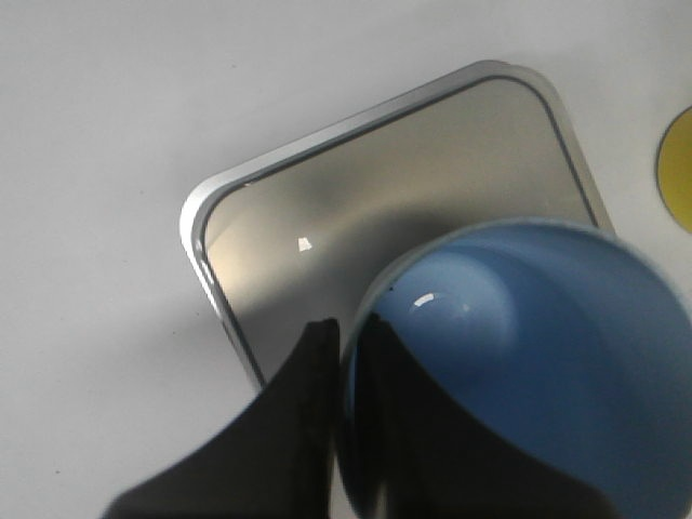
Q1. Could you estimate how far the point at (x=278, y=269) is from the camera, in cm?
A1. 17.7 cm

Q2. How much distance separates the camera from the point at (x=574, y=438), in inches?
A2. 5.9 in

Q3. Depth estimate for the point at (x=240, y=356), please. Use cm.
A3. 18.3 cm

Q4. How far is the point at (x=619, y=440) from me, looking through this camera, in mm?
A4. 139 mm

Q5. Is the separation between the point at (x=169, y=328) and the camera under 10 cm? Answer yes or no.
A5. no

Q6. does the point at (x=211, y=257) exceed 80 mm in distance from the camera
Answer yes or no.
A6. yes

